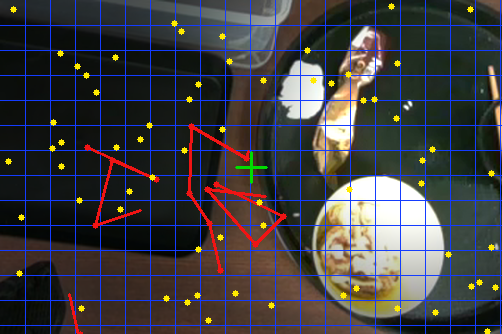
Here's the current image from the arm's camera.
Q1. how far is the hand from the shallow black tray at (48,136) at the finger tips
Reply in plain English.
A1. 40.0 centimeters away.

